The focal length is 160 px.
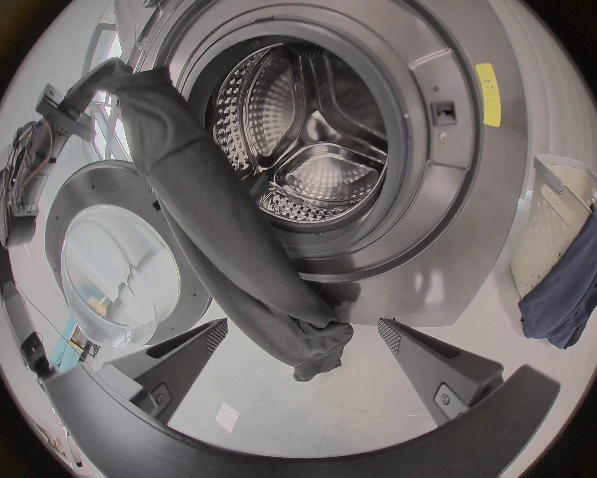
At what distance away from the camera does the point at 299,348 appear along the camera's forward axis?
0.258m

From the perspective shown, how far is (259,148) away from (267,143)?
0.106ft

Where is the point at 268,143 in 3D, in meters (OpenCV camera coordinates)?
(-0.094, -0.293, 0.452)

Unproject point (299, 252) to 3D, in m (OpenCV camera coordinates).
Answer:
(0.002, 0.024, 0.275)

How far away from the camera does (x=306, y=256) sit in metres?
0.274

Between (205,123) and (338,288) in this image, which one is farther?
(338,288)

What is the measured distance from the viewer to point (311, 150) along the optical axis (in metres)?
0.421

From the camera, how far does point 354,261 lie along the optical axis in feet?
0.788

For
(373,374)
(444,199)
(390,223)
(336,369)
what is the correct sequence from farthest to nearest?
(336,369), (373,374), (390,223), (444,199)

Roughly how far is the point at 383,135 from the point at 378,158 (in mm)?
63

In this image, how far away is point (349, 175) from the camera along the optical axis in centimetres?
44.6

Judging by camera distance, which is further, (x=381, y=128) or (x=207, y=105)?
(x=381, y=128)

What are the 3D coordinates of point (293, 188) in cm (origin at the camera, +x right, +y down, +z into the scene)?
(-1.8, -16.9, 53.0)

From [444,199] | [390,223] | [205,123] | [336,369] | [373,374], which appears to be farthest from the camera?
[336,369]

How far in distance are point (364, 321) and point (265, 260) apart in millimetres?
358

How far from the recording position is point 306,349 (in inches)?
10.31

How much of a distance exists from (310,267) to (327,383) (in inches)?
12.95

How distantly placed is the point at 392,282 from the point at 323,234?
0.144 m

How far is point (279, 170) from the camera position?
505mm

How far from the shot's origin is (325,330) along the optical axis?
0.250m

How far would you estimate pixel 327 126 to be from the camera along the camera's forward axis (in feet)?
1.181

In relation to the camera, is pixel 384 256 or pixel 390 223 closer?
pixel 390 223

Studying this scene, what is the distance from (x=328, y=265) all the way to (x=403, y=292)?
148 millimetres
